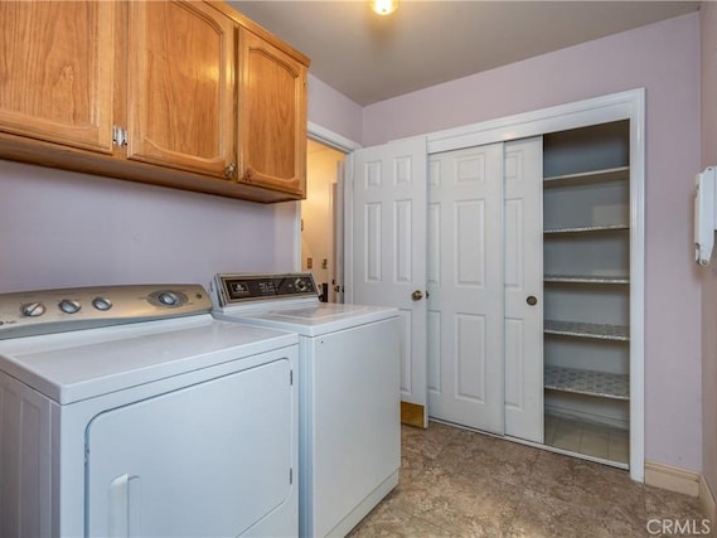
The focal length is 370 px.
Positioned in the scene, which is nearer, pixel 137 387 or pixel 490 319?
pixel 137 387

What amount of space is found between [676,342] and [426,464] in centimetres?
150

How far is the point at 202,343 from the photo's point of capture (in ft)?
3.98

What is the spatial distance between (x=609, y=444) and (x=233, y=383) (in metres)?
2.46

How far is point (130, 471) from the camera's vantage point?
2.99 feet

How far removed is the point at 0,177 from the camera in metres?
1.32

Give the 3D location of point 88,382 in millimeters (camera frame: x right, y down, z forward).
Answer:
(-603, 254, 853)

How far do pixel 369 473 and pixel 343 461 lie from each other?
0.24 metres

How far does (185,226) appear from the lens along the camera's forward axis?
1.85 meters

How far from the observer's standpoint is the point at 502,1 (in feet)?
5.96

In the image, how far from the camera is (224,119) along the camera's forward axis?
159 centimetres

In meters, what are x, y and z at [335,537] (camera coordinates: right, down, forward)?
(-0.09, 1.10, 1.52)

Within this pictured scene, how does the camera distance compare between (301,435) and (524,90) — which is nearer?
(301,435)

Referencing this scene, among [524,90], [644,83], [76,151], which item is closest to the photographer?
[76,151]

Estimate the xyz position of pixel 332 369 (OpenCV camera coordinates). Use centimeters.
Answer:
(-10, 40, 146)

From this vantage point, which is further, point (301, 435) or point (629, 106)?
point (629, 106)

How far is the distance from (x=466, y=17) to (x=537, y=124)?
771 mm

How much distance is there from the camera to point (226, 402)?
1.12 meters

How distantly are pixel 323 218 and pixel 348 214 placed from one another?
1.26 meters

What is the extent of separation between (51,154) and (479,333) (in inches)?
94.1

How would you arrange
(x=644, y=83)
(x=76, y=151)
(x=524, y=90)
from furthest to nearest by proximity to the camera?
(x=524, y=90) → (x=644, y=83) → (x=76, y=151)

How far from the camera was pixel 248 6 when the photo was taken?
6.29ft

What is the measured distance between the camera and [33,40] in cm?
109
